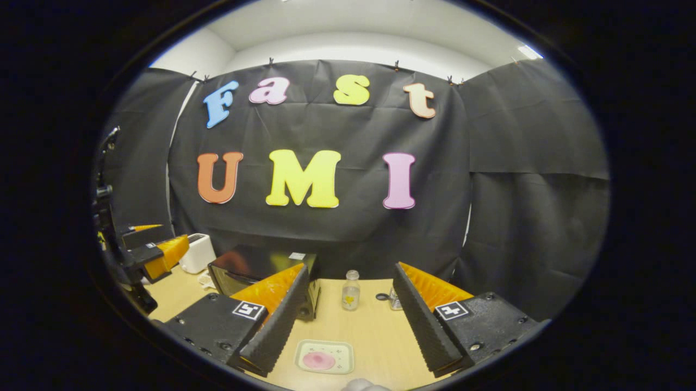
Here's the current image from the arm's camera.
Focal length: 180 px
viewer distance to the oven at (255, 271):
42.9 cm.
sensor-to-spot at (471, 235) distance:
77.9 cm.
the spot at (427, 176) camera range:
82.6 cm.
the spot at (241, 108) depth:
69.0 cm.
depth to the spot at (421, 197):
82.4 cm.
